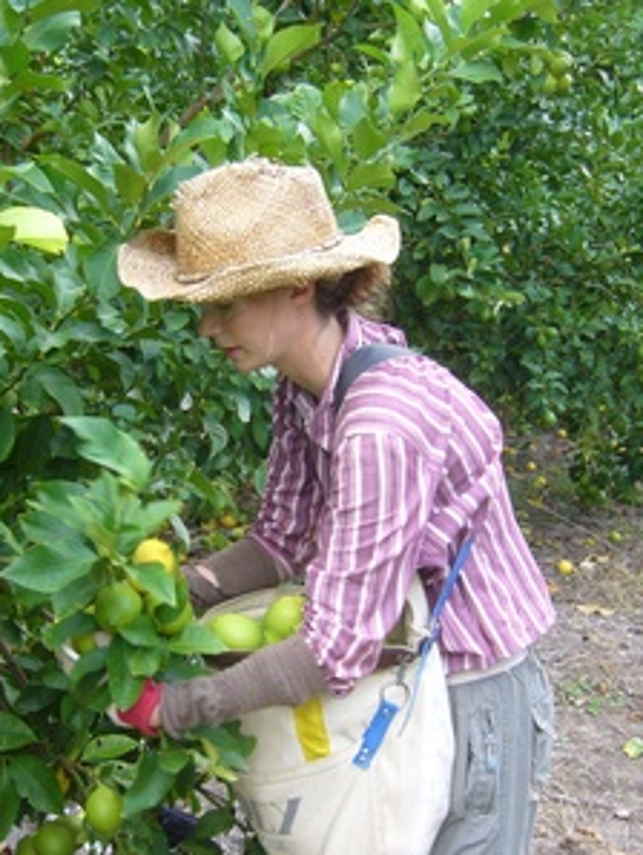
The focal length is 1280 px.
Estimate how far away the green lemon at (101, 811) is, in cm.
178.0
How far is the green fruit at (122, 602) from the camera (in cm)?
165.0
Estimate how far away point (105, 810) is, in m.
1.752
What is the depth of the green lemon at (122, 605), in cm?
165.0
